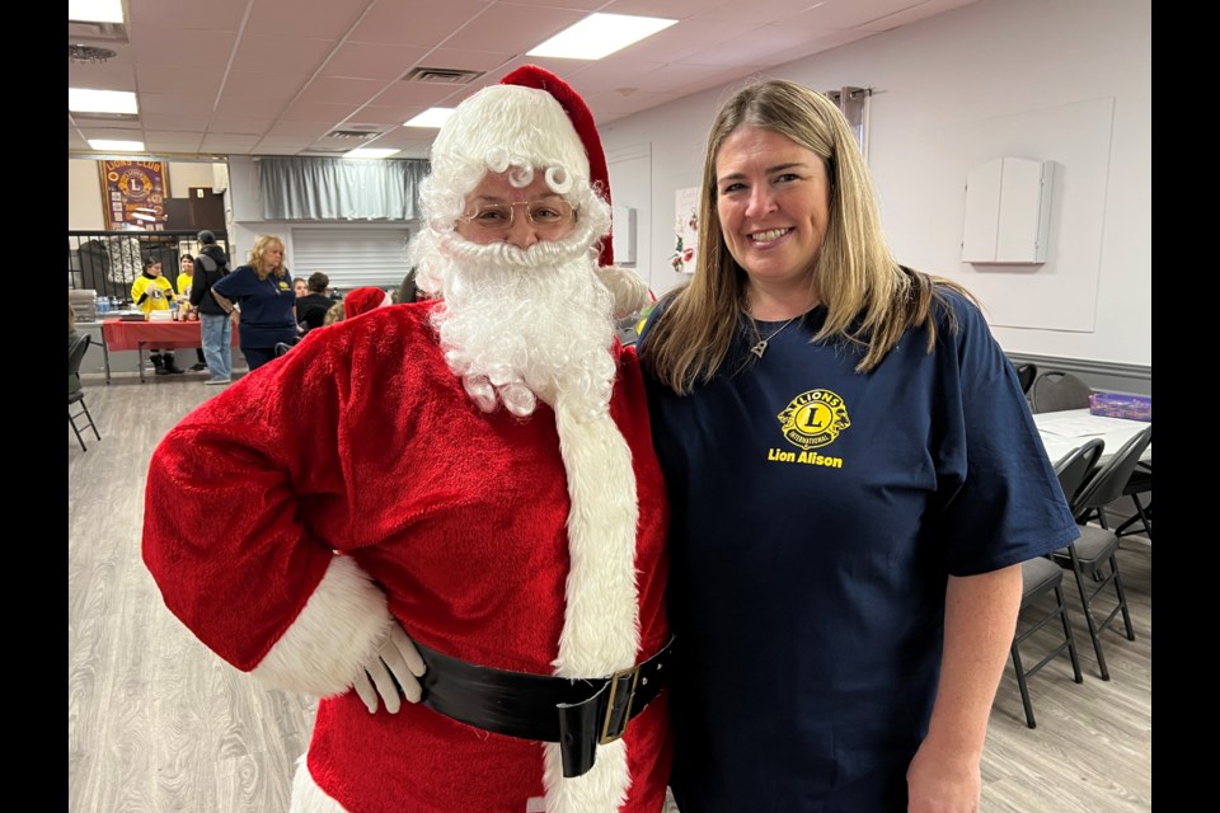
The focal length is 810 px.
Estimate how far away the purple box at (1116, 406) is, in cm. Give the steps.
Endpoints: (1088, 402), (1151, 409)
True size ~ 30.4 cm
Apparent size = sqrt((1151 - 1088)**2 + (409 - 402)**2) = 63 px
Distance from the camera = focal length * true size / apparent size = 810 * 30.4 / 63 = 390.9 cm
